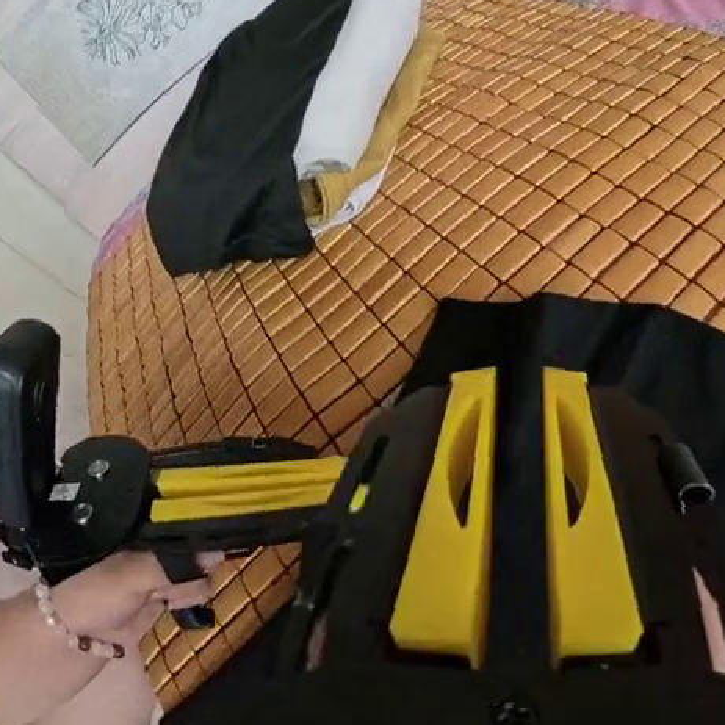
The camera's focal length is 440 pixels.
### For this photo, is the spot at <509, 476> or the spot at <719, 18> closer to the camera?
The spot at <509, 476>.

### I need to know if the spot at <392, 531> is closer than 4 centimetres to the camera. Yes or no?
No.

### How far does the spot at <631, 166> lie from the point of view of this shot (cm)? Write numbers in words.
Thirty centimetres.

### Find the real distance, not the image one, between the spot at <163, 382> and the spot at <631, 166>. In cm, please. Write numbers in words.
Fifty-three centimetres.

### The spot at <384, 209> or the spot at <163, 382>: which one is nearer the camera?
The spot at <384, 209>.

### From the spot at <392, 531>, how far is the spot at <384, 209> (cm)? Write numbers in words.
Forty centimetres.

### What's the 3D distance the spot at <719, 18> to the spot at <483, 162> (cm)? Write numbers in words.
Forty-two centimetres.

